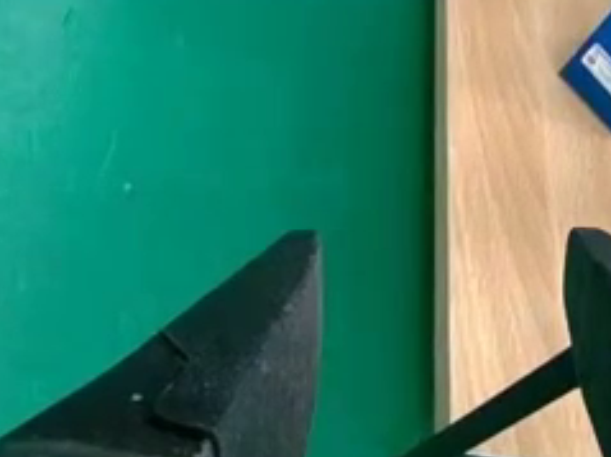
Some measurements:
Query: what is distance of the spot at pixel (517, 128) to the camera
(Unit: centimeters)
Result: 34.5 centimeters
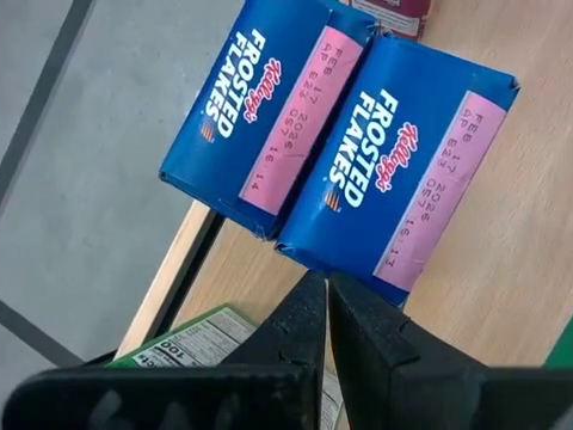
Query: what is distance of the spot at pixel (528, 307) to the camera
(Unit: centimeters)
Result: 20.3 centimeters
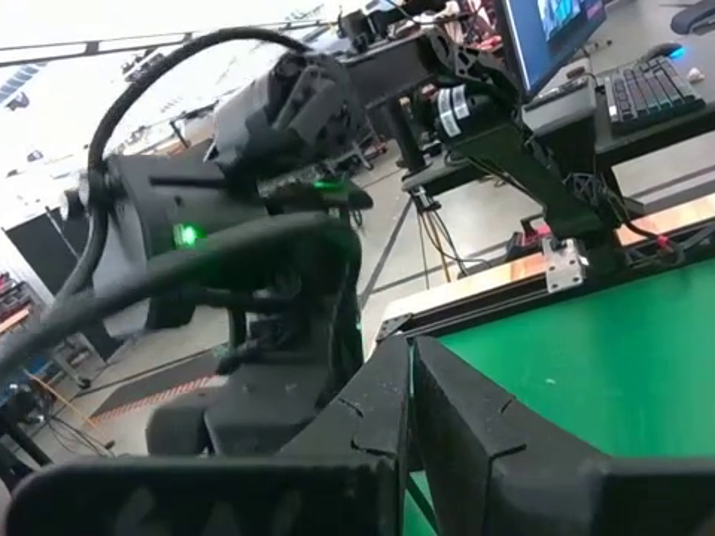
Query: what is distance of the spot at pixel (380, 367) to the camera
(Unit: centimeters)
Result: 8.7 centimeters
